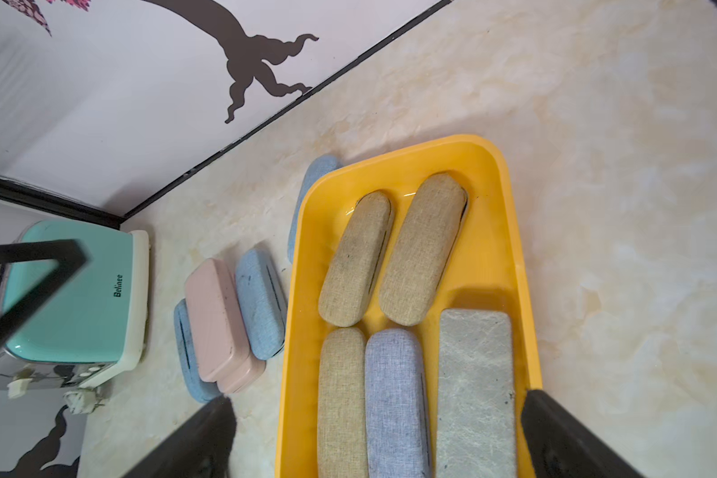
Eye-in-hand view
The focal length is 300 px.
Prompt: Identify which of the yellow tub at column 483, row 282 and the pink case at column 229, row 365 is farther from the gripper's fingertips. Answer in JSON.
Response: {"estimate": "pink case"}

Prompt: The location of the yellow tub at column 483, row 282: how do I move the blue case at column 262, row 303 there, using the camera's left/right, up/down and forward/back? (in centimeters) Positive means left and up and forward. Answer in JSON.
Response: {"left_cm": -28, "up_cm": 4, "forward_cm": -10}

